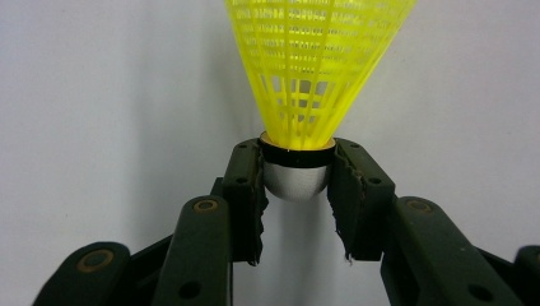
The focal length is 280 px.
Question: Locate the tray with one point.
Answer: I'd need a view that shows the tray, and this one doesn't.

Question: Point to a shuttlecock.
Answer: (299, 96)

